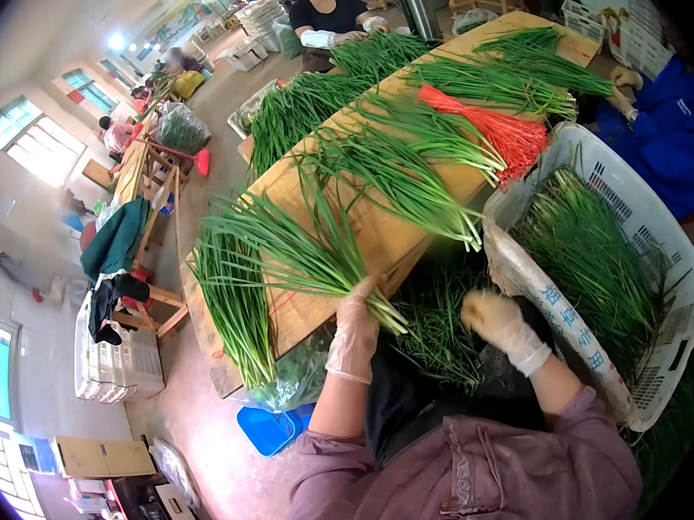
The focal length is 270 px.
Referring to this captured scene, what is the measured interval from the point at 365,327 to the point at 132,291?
3.635 feet

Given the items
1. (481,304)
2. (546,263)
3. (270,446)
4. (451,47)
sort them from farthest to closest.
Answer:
1. (270,446)
2. (451,47)
3. (546,263)
4. (481,304)

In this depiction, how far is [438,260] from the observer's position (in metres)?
0.812

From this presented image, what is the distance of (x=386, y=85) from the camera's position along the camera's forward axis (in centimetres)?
64.7

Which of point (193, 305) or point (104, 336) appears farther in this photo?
point (104, 336)

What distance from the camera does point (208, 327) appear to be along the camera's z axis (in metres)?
0.580

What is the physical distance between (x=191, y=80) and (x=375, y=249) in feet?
15.609

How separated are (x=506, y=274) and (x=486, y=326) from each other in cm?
23.8

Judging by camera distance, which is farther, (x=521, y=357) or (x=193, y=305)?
(x=193, y=305)

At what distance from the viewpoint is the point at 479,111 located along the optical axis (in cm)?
48.6

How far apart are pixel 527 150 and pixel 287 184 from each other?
0.557m

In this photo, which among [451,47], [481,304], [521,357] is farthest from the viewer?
[451,47]

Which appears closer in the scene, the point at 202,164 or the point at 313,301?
the point at 313,301

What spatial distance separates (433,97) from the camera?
1.764 feet

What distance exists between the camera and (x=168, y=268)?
160.7cm

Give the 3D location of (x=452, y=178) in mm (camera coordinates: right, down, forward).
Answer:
(209, -158, 479)

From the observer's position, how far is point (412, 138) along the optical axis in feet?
1.759

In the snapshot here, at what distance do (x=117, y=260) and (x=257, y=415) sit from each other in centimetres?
101.4

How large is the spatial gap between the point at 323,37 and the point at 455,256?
1205mm

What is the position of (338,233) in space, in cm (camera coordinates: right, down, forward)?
(-1.5, -4.9, 48.7)

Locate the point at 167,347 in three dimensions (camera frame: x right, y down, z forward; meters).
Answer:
(-1.206, 0.609, 1.445)

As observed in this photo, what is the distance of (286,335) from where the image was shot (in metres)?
0.496

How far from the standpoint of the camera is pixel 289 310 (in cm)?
51.1
